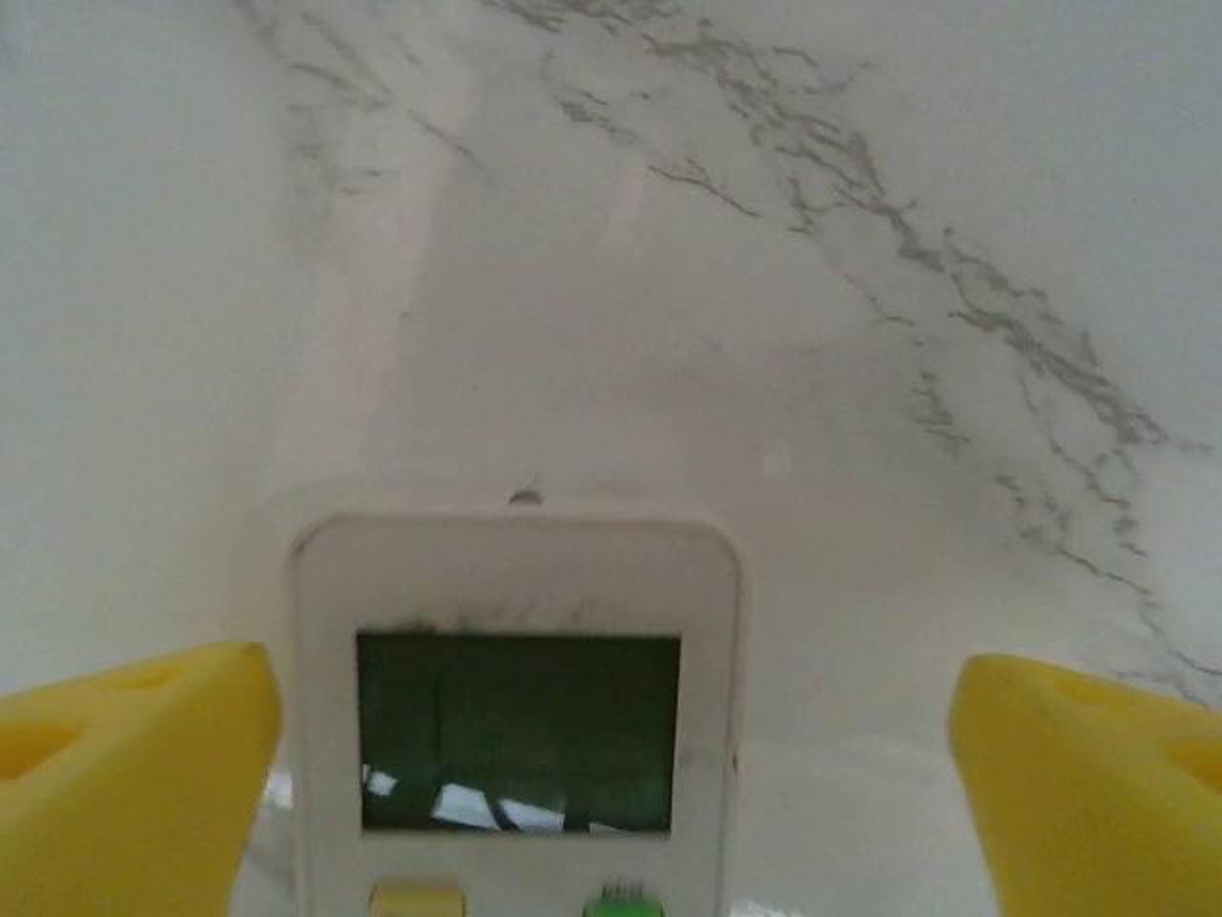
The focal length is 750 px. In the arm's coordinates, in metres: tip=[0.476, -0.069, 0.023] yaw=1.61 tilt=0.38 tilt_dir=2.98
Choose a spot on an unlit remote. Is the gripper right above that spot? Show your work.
Unlit remote: at (514, 575)
Where the gripper would land: (616, 688)
Error right in the image ~ -0.012 m
Error up in the image ~ 0.016 m
Image right, in the arm's axes = (cos(yaw), sin(yaw)) = (cos(1.61), sin(1.61)) = (-0.039, 0.999)
Image up, in the arm's axes = (-sin(yaw), cos(yaw)) = (-0.999, -0.039)
Move = error right * image right + error up * image up = -0.012 * (-0.039, 0.999) + 0.016 * (-0.999, -0.039) = (-0.016, -0.013) m
Target = tip + move = (0.476, -0.069) + (-0.016, -0.013) = (0.460, -0.082) m
Length of the move = sqrt((-0.016)**2 + (-0.013)**2) = 0.021 m
Lined up (within 0.02 m)? 0.021 >= 0.02, so no
